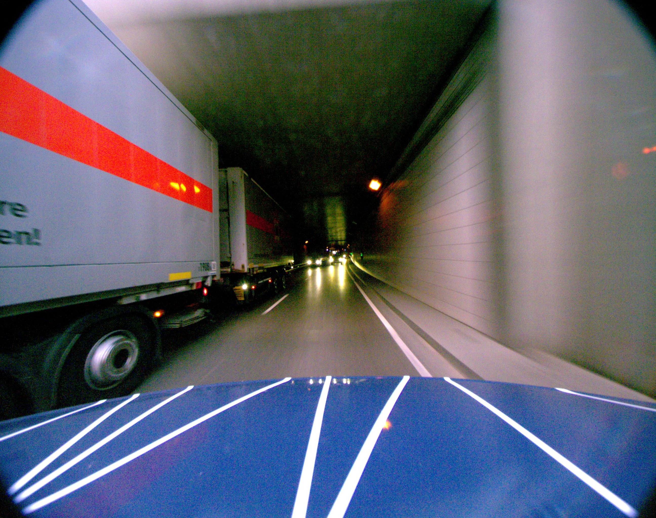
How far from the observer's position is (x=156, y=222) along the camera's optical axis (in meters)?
3.00

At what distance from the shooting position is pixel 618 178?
1.80m

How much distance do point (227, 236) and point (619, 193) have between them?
21.2ft

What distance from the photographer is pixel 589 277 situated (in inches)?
81.8

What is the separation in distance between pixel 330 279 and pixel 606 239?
14.6 meters

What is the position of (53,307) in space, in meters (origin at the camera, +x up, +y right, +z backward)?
(-0.37, -2.22, -1.85)

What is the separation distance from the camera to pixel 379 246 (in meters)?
11.7

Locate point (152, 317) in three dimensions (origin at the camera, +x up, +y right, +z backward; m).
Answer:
(-0.90, -2.84, -3.70)

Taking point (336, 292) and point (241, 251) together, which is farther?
point (336, 292)

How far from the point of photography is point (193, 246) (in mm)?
3815

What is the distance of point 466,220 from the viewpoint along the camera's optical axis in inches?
155

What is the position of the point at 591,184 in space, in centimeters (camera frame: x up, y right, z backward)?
(67, 226, -198)

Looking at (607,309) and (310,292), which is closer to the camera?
(607,309)

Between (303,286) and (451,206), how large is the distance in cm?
966

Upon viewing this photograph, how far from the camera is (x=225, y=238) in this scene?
6021 millimetres

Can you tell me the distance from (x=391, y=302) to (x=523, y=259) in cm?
440

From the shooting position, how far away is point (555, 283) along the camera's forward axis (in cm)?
243

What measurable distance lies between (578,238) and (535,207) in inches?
22.0

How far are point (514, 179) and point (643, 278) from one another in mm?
1607

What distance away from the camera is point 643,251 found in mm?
1682

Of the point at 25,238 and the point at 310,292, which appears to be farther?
the point at 310,292

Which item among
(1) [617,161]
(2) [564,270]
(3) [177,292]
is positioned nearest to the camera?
(1) [617,161]

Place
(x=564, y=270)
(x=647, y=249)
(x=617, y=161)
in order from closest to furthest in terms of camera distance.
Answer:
(x=647, y=249), (x=617, y=161), (x=564, y=270)
